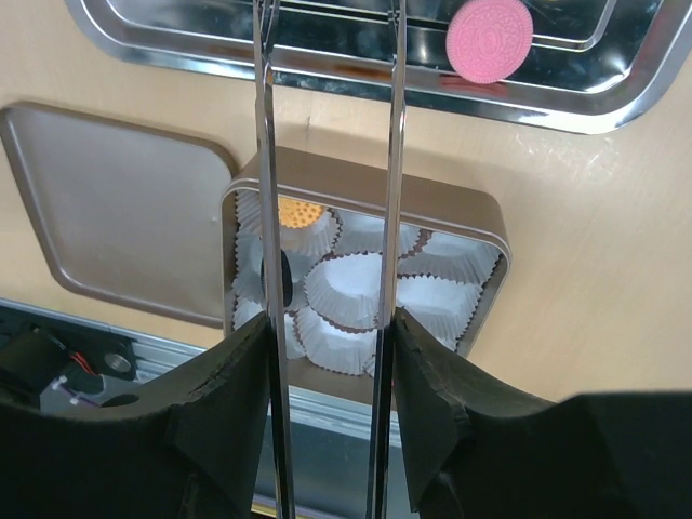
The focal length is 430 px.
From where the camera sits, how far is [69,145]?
323 mm

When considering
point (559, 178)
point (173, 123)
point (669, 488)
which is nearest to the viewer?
point (669, 488)

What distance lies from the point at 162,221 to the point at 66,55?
130 mm

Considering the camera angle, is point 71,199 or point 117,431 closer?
point 117,431

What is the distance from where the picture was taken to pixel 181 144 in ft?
0.991

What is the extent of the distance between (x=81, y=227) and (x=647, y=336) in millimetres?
481

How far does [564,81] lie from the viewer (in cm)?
24.0

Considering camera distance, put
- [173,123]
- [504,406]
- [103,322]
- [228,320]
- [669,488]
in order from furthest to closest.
[103,322]
[228,320]
[173,123]
[504,406]
[669,488]

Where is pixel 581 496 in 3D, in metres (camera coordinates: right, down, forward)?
(0.019, 0.019, 0.035)

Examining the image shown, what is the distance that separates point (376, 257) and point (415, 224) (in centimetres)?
6.9

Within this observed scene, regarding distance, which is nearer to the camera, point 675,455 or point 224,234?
point 675,455

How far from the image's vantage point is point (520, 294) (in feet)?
1.095

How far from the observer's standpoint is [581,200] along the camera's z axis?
281 mm

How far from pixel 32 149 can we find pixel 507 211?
0.363 metres

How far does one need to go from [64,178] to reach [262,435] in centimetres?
32.3

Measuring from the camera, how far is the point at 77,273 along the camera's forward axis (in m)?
0.407

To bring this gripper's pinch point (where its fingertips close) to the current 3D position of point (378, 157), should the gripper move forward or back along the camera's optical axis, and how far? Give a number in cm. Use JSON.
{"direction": "forward", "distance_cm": 13.9}

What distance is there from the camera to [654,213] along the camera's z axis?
27.7 cm

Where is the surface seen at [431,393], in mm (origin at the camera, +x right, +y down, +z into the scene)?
(15, 24, 77)

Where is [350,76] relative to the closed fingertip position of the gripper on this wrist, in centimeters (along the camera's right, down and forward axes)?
(0.7, -13.1, 10.5)

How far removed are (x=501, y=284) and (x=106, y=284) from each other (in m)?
0.359

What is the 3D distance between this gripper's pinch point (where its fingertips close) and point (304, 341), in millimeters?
226

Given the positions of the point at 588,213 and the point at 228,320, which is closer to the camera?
the point at 588,213

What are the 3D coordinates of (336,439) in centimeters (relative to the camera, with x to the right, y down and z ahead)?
(-1.3, 20.6, 49.8)

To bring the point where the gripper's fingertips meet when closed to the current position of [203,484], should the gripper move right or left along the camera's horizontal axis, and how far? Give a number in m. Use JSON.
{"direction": "left", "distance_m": 0.021}

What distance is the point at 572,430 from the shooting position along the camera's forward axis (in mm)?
36

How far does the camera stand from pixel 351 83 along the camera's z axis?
0.836 ft
